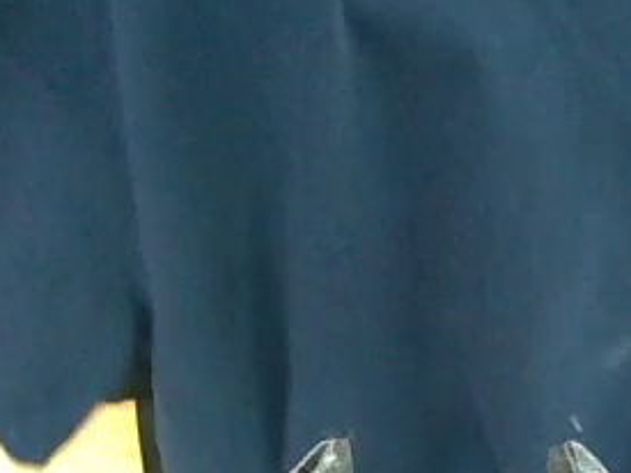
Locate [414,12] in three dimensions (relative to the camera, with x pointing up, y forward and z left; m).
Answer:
(0.058, 0.243, -0.026)

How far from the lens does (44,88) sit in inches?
11.86

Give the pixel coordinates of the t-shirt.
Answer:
(460, 256)

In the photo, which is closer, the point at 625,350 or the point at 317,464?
the point at 317,464

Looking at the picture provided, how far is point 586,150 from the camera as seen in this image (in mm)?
245

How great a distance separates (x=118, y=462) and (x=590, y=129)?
59.9cm

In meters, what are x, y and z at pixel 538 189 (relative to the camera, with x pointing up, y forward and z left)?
(0.013, 0.250, -0.063)

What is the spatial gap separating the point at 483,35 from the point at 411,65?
2.2 cm

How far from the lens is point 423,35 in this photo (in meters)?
0.244

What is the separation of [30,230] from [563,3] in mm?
192

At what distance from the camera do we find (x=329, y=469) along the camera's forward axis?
127 mm

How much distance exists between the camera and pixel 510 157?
0.818ft

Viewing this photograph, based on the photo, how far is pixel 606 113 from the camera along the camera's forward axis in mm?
241

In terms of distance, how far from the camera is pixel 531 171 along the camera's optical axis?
24.9 centimetres

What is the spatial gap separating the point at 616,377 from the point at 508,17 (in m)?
0.114

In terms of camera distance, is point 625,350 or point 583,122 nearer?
point 583,122

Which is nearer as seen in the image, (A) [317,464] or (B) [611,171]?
(A) [317,464]

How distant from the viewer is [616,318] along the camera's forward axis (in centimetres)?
26.1
